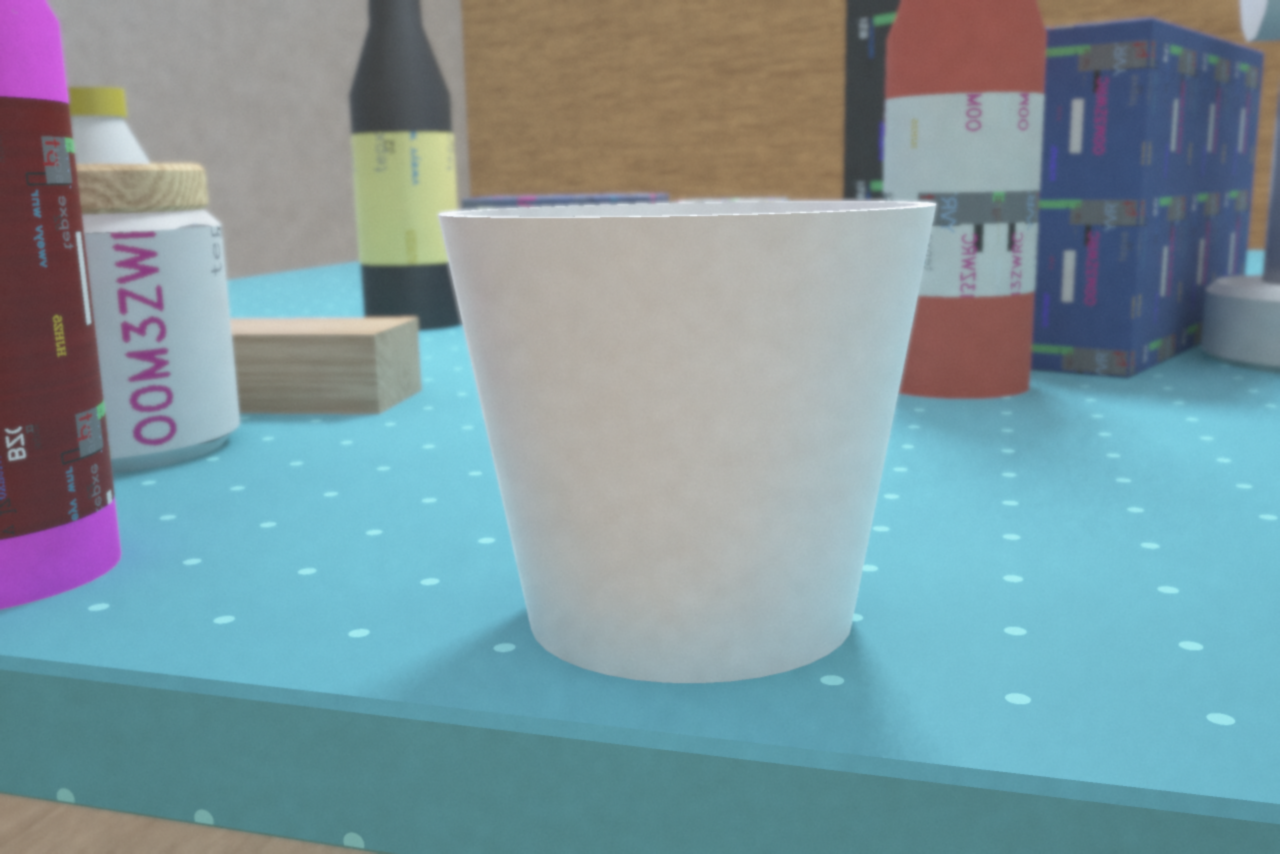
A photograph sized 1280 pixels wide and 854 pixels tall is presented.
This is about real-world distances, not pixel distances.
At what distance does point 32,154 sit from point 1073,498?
265 millimetres

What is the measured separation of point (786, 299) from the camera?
0.603 feet

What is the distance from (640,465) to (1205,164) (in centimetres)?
46.3

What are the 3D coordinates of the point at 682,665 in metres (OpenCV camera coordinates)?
(0.007, 0.042, 0.206)

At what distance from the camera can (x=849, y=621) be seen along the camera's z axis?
22.5 cm

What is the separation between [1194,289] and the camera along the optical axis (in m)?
0.561

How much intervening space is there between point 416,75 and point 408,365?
26.2cm

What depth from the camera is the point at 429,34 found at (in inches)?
176.28

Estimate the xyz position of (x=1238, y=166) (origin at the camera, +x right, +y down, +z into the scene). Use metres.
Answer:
(0.306, -0.133, 0.602)

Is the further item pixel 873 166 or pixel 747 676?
pixel 873 166

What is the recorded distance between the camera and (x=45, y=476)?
254mm

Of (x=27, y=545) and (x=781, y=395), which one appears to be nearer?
(x=781, y=395)

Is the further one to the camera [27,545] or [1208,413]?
[1208,413]

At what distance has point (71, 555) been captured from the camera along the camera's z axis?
261 millimetres

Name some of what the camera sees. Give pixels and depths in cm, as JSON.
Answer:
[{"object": "box", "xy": [1139, 190], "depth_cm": 47.9}]

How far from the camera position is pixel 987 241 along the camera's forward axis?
0.446 metres

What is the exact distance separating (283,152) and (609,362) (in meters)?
4.173

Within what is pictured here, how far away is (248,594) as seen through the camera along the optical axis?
25.7cm
